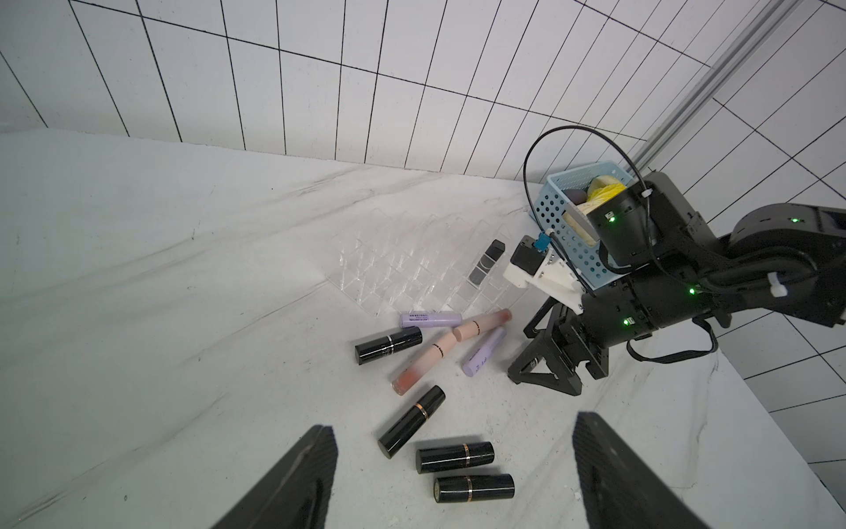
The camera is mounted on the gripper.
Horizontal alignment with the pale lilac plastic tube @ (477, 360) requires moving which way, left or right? right
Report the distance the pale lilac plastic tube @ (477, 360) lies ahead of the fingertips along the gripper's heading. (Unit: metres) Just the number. 0.21
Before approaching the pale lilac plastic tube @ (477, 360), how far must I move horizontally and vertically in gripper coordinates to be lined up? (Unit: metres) right: 0.05 and down: 0.17
